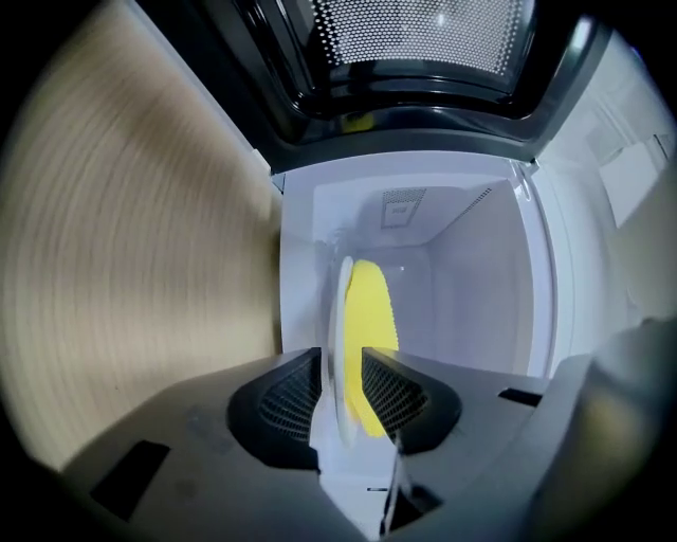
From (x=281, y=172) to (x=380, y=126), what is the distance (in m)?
0.079

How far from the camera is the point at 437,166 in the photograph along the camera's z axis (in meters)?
0.097

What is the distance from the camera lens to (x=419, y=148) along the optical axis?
0.090m

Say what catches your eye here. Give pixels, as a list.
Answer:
- white plate [342,317]

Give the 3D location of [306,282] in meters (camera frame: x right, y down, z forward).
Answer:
(-0.025, 0.009, 0.114)

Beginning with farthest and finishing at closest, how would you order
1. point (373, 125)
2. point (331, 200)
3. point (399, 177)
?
1. point (331, 200)
2. point (399, 177)
3. point (373, 125)

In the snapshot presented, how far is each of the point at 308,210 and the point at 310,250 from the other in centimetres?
3.3

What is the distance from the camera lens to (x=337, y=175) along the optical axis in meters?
0.112

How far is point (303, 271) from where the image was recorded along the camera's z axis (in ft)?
0.378

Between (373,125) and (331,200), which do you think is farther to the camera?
(331,200)

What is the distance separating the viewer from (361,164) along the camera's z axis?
0.103 m

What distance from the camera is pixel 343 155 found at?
0.099m

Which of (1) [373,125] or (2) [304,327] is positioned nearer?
(1) [373,125]

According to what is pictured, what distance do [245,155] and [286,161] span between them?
0.029 metres

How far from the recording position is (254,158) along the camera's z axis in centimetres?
9.5

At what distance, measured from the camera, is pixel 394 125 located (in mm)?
76

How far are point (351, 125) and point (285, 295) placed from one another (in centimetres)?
12.4

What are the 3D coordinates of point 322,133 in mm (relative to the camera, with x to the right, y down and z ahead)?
(-12, -86, 83)
